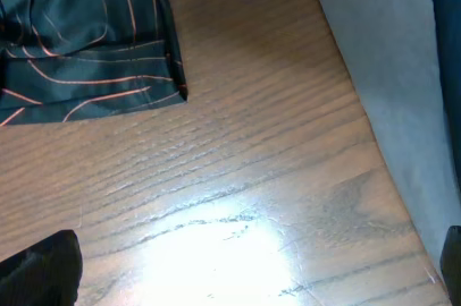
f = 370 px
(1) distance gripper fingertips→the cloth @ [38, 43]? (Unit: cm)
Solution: 17.8 cm
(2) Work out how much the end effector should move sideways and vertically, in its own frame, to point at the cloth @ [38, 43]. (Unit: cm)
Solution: 12.1 cm left, 2.9 cm up
